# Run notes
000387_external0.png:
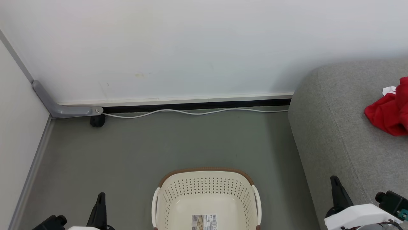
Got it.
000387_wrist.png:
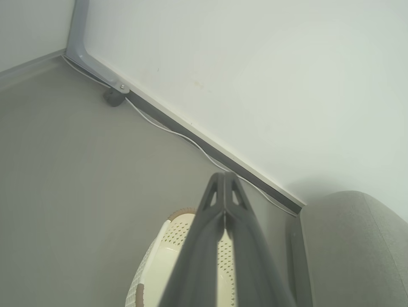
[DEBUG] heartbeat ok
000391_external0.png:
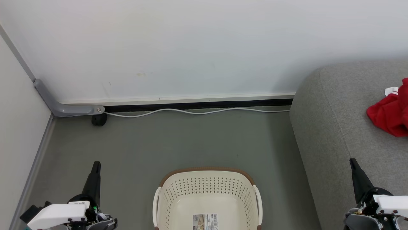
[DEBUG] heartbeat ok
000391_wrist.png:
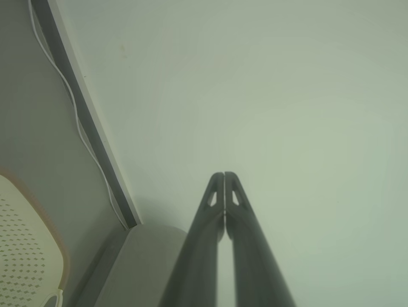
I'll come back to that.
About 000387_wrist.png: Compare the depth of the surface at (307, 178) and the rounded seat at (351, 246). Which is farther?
the surface at (307, 178)
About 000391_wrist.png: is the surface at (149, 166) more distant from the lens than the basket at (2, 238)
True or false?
true
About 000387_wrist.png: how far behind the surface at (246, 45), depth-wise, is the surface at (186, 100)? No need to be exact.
162 mm
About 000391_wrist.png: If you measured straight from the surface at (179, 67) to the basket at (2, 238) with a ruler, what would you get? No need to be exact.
568 mm
